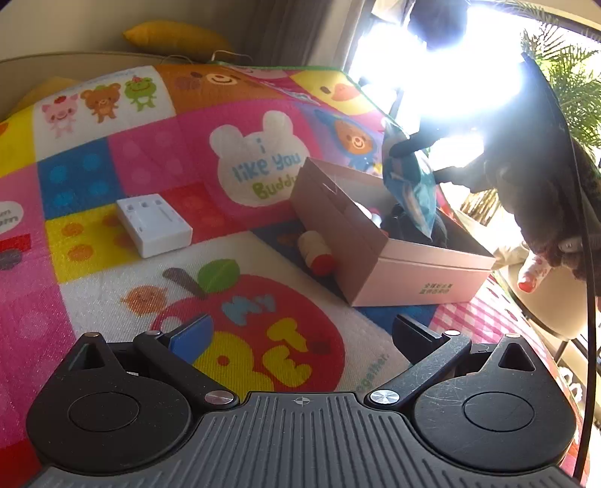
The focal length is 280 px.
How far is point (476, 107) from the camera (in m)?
0.17
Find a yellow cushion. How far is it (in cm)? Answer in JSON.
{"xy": [176, 38], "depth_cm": 65.8}
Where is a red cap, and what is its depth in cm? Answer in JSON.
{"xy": [323, 265], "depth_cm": 25.2}
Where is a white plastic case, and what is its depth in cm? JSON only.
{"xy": [154, 225], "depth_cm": 21.2}
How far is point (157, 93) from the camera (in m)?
0.30
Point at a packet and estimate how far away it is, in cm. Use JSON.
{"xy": [411, 187], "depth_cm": 25.8}
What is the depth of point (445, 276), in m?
0.25
